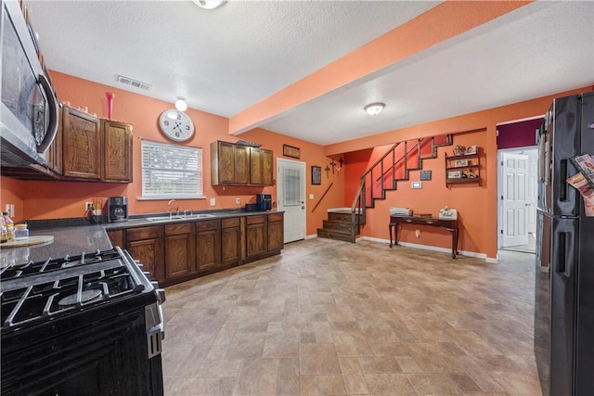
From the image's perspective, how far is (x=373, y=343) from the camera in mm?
1822

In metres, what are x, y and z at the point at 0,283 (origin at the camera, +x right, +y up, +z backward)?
(-1.19, -0.34, -0.88)

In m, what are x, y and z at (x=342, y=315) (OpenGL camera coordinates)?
(0.47, -1.20, -2.24)

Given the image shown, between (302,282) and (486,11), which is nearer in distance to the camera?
(486,11)

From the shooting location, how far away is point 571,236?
1111mm

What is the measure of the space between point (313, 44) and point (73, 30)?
2.19m

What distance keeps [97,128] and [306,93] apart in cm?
256

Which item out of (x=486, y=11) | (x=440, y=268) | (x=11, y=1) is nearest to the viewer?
(x=11, y=1)

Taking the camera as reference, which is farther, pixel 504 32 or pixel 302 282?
pixel 302 282

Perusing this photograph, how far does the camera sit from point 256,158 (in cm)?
443

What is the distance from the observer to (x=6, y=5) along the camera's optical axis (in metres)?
0.72

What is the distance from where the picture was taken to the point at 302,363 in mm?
1624

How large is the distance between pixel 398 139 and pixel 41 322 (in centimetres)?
550

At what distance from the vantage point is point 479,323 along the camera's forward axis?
208cm

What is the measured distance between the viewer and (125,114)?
312 centimetres

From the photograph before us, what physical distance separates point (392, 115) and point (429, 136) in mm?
1115

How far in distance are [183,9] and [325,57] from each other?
1.38 meters

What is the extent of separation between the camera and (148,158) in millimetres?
3363

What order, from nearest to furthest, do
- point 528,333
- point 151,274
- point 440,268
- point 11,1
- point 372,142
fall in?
1. point 11,1
2. point 528,333
3. point 151,274
4. point 440,268
5. point 372,142

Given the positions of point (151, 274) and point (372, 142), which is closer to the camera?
point (151, 274)

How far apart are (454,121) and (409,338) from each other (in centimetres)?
403

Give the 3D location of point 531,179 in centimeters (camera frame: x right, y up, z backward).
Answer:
(527, 42, -496)

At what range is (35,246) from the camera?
1624 mm
